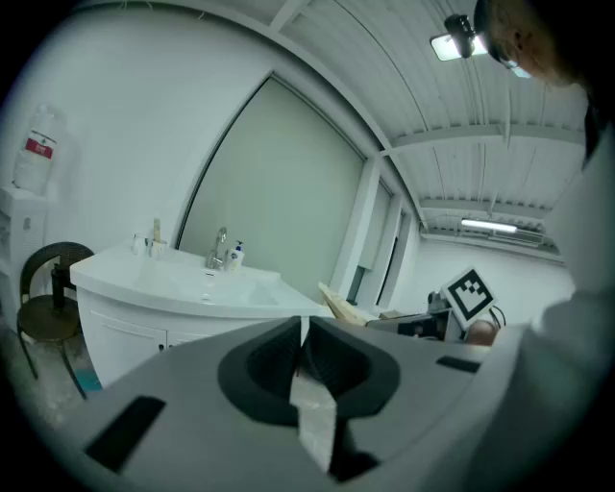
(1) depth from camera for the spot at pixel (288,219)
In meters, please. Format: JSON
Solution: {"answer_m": 1.222}
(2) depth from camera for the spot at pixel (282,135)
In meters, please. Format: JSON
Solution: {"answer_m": 1.040}
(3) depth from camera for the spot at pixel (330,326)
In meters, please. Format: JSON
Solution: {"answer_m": 0.088}
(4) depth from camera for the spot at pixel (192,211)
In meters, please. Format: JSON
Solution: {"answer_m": 0.771}
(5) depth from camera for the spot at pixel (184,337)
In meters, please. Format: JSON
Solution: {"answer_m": 0.346}
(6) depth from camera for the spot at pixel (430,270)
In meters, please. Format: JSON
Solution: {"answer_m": 3.118}
